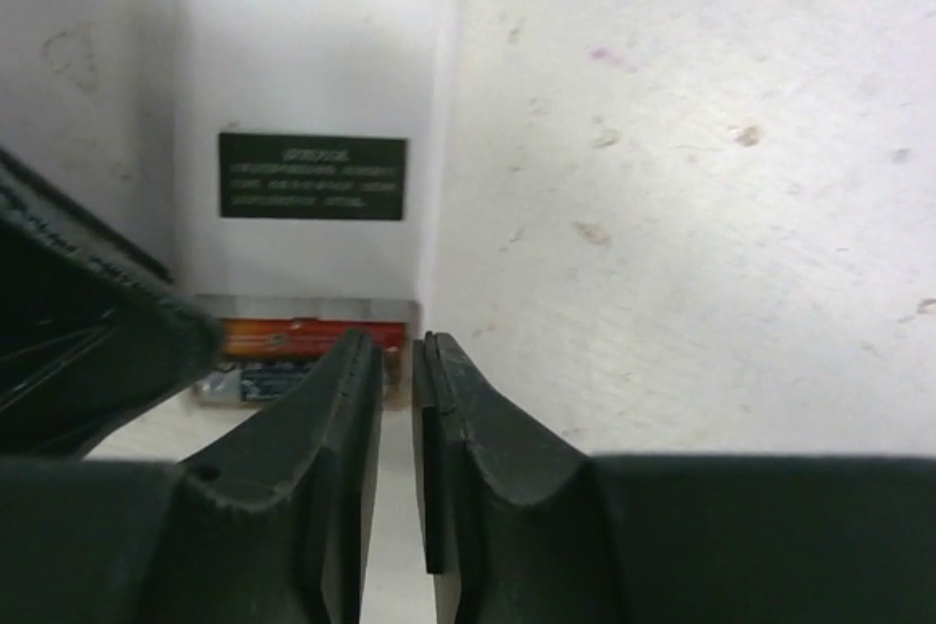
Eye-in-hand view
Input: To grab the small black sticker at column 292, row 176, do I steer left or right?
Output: Left
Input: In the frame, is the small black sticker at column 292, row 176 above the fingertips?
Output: Yes
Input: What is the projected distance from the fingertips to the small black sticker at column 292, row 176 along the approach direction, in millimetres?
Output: 19 millimetres
